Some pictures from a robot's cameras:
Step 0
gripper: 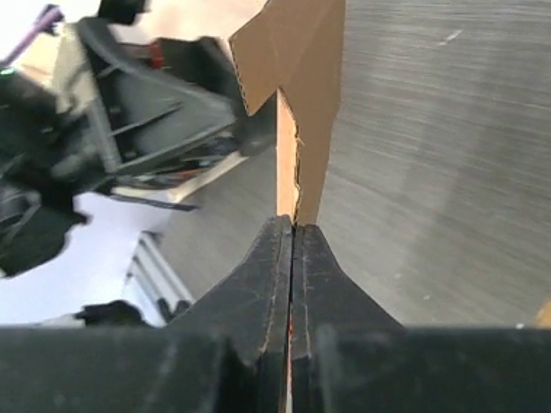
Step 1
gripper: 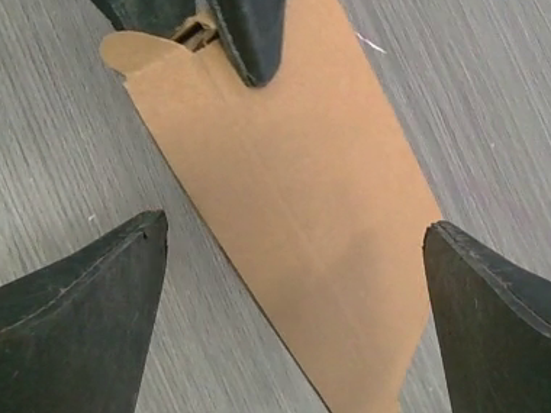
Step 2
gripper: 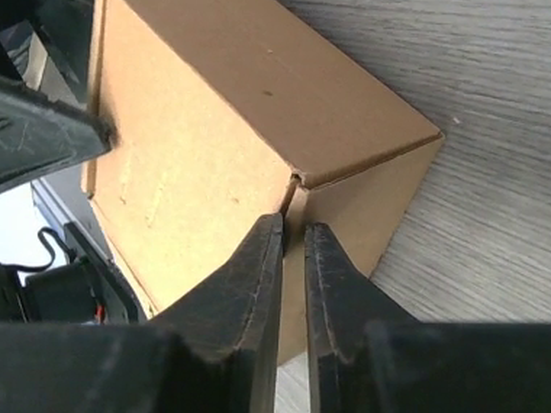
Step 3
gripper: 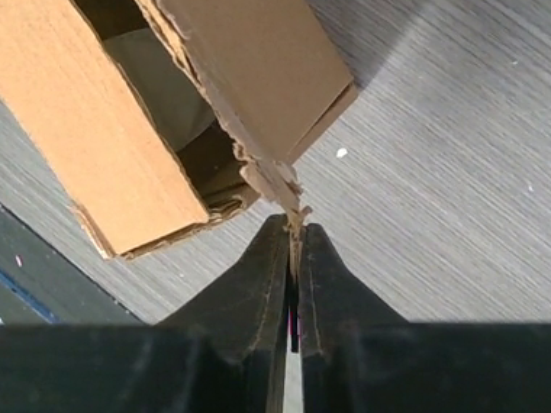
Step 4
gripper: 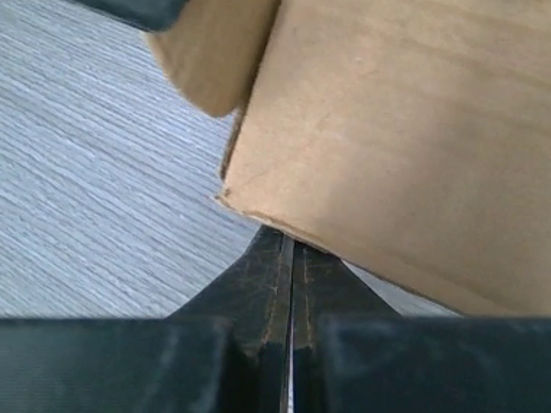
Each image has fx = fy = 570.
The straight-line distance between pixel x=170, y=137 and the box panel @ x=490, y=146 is 17.3 centimetres.
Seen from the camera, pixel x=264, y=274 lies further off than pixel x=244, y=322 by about 2.2 centimetres.
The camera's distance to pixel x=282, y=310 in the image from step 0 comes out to 8.7 centimetres.
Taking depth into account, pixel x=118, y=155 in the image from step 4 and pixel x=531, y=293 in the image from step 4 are 19.9 centimetres apart.
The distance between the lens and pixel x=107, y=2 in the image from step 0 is 39.9 centimetres.
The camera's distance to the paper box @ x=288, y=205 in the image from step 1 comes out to 15.5 centimetres.
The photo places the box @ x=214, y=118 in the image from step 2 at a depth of 16.0 centimetres.
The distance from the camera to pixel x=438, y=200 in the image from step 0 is 43.7 centimetres.
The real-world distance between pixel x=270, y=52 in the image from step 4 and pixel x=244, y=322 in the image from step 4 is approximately 5.4 centimetres.
